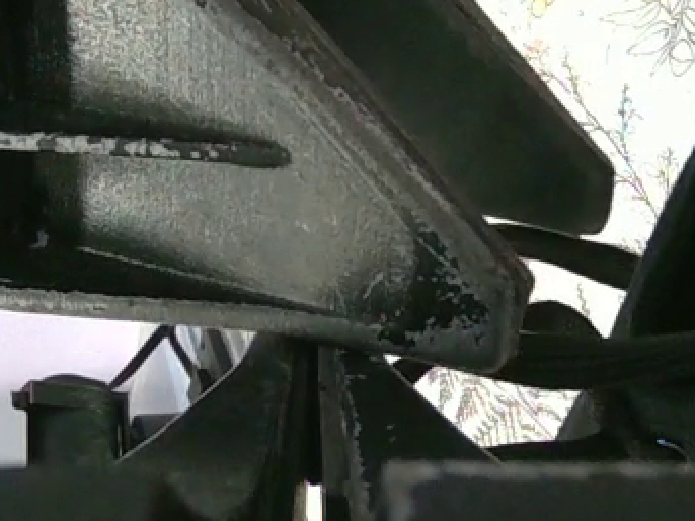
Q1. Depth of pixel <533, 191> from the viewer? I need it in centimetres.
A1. 14.7 centimeters

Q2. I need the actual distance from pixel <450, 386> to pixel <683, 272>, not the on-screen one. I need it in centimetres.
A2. 19.1 centimeters

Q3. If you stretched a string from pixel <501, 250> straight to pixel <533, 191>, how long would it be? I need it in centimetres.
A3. 4.5 centimeters

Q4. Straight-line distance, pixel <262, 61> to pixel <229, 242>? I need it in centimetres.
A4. 2.5 centimeters

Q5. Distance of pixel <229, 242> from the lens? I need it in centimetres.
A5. 11.5 centimeters

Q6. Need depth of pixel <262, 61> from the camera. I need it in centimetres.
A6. 10.1 centimeters

